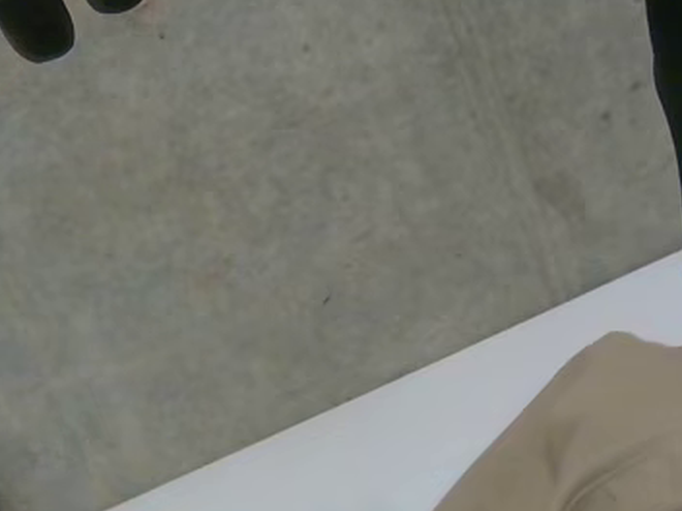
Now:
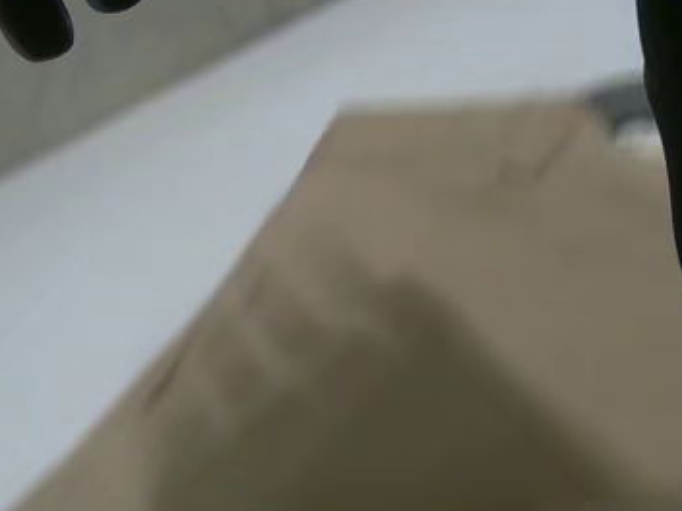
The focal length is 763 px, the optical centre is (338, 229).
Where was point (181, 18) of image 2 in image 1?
[502, 276]
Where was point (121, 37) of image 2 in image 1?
[447, 291]
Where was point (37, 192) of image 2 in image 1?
[367, 436]
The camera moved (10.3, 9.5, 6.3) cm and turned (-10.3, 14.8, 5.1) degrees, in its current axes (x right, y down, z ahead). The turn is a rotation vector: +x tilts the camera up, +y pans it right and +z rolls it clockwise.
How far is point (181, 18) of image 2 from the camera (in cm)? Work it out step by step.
Same point in image 1: (502, 276)
Lens distortion: small
With the camera's turn undone = (502, 276) rotated by (10.3, -14.8, -5.1) degrees = (300, 132)
Parallax in x = 300 − 181 = 119 px
Pixels from centre = 300 − 338 = -38 px
Depth = (focal length × move right − pixels from centre × move ahead) / parallax = (763 × 10.3 − (-38) × 6.3) / 119 = (7858.9 − (-239.4)) / 119 = 8098.3 / 119 = 68.1 cm
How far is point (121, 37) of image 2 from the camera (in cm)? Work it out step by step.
Same point in image 1: (447, 291)
Lens distortion: small
With the camera's turn undone = (447, 291) rotated by (10.3, -14.8, -5.1) degrees = (247, 152)
Parallax in x = 247 − 121 = 126 px
Pixels from centre = 247 − 338 = -91 px
Depth = (focal length × move right − pixels from centre × move ahead) / parallax = (763 × 10.3 − (-91) × 6.3) / 126 = (7858.9 − (-573.3)) / 126 = 8432.2 / 126 = 66.9 cm
